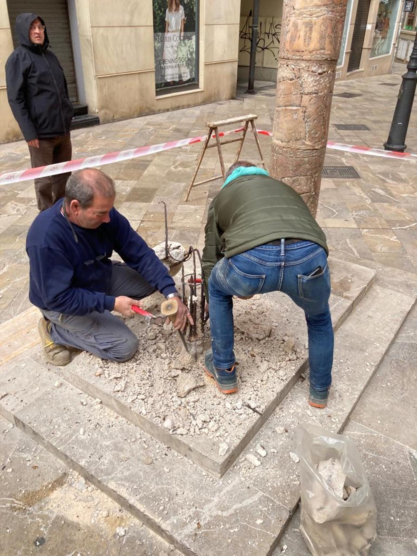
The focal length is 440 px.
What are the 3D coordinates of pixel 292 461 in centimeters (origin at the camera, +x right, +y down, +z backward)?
(47, 103, -248)

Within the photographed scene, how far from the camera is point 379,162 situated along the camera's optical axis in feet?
25.9

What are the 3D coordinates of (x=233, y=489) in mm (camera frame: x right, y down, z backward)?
(131, 1116, -2348)

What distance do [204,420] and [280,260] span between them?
1.06 metres

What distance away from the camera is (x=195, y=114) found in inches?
444

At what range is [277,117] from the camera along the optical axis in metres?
3.61

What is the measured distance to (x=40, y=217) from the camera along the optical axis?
263 cm

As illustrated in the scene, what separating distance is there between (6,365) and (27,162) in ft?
17.4

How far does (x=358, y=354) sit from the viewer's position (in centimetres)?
331

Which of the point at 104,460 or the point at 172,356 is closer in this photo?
the point at 104,460

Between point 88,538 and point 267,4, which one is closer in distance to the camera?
point 88,538

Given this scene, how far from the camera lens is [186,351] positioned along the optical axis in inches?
117

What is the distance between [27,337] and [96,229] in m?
1.20

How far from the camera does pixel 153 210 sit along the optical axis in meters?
5.79

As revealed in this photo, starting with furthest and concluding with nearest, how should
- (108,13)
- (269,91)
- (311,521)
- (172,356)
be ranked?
(269,91)
(108,13)
(172,356)
(311,521)

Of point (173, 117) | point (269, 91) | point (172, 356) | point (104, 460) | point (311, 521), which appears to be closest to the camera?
point (311, 521)

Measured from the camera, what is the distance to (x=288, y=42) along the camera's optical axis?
3260 millimetres

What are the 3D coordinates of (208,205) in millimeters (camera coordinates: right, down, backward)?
(2, -989, -6070)

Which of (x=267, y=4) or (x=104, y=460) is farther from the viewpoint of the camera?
(x=267, y=4)

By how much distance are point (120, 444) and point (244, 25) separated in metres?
17.7

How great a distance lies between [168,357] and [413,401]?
5.58 feet

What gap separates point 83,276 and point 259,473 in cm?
159

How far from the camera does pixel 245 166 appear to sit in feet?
8.49
